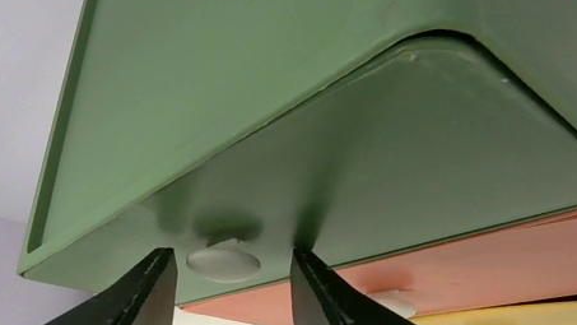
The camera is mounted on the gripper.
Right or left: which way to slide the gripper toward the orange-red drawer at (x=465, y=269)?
Right
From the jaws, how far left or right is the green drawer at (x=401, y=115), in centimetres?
Right by 2.7 centimetres
